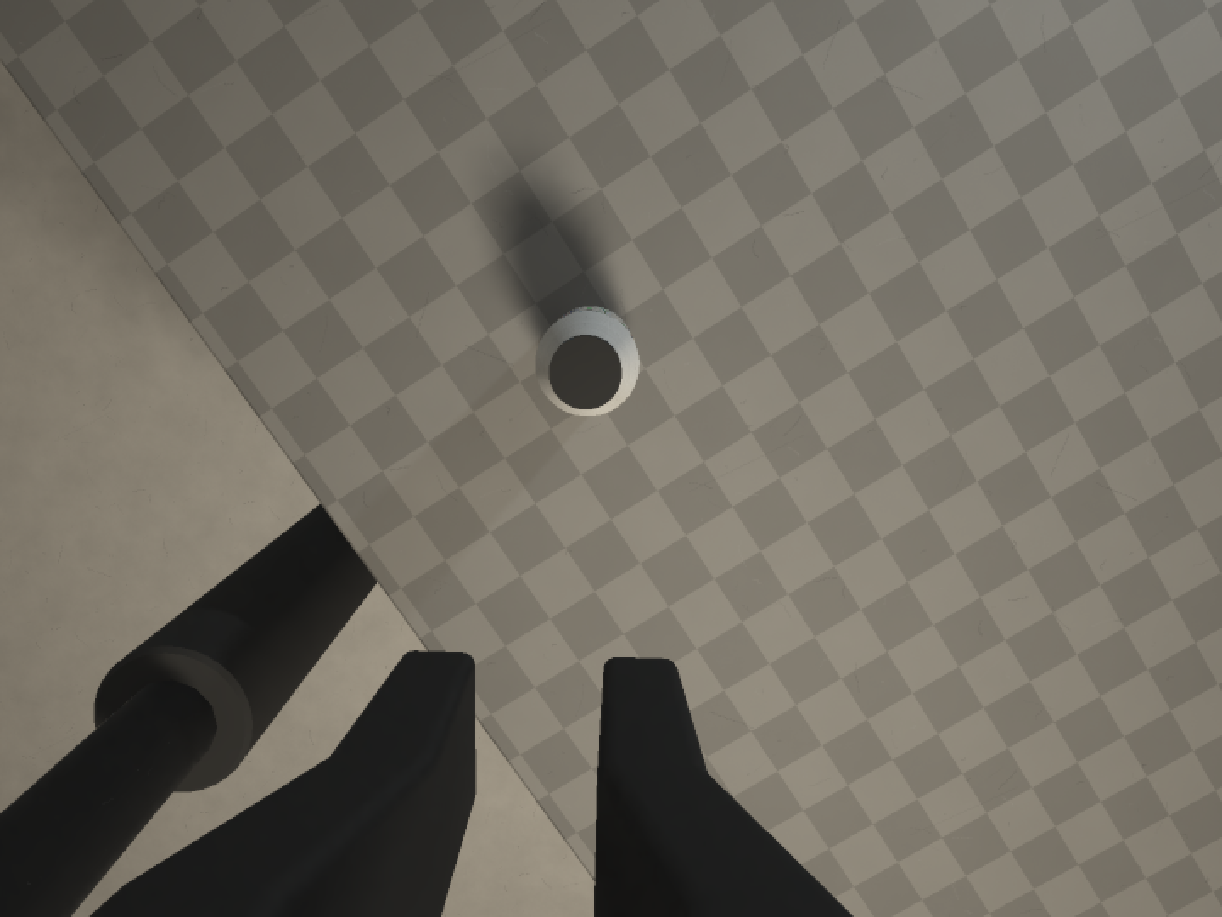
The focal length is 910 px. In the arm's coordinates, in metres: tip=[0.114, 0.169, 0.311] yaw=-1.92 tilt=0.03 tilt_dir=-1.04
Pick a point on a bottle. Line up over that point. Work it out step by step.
Bottle: pixel (588, 362)
Spot straight below the gripper: (585, 415)
Error right in the image ≈ 0.001 m
Error up in the image ≈ 0.028 m
Image right, in the arm's axes = (cos(yaw), sin(yaw)) = (cos(-1.92), sin(-1.92)) = (-0.342, -0.940)
Image up, in the arm's axes = (-sin(yaw), cos(yaw)) = (0.940, -0.342)
Move = error right * image right + error up * image up = 0.001 * (-0.342, -0.940) + 0.028 * (0.940, -0.342) = (0.026, -0.011) m
Target = tip + move = (0.114, 0.169) + (0.026, -0.011) = (0.140, 0.158) m
Distance to move = sqrt(0.026^2 + (-0.011)^2) = 0.028 m
Lined up before moving (within 0.02 m)? 0.028 >= 0.02, so no
